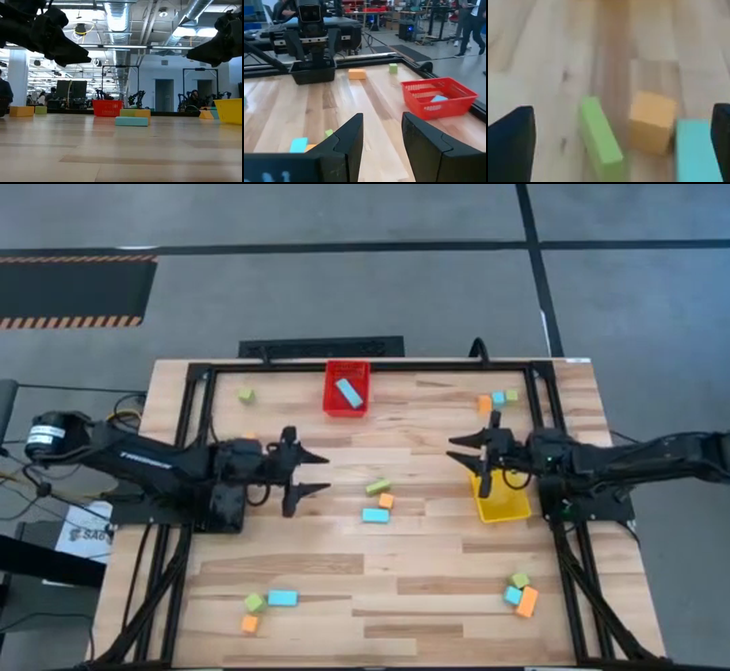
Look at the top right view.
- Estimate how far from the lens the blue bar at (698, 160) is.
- 10.5 inches
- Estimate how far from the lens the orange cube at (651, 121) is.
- 10.7 inches
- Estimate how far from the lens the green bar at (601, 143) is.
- 10.2 inches
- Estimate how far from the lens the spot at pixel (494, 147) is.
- 3.1 inches
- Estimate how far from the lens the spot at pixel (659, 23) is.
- 16.4 inches
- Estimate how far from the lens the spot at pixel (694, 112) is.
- 12.7 inches
